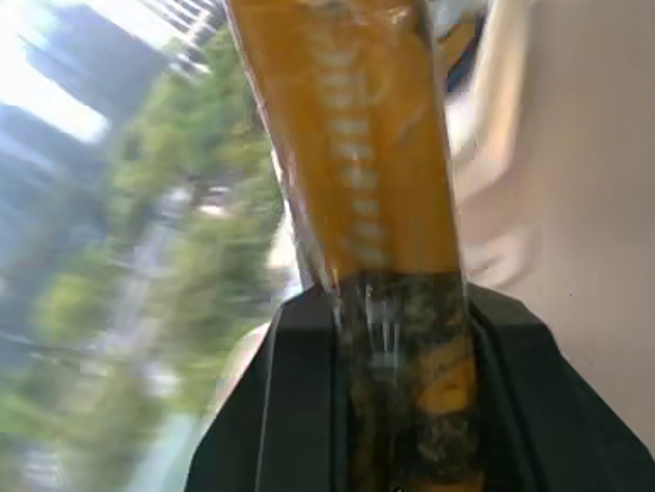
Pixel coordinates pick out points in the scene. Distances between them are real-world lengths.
From the spot at pixel x=635, y=450 to the spot at pixel x=361, y=188 it is 3.6 cm.
The depth at the spot at pixel x=529, y=417 is 6.4 cm.
distance from the spot at pixel x=412, y=33 to the spot at pixel x=368, y=360 is roughly 3.4 cm
Going straight from the spot at pixel x=383, y=200 to the spot at pixel x=529, y=417 covers 2.5 cm.
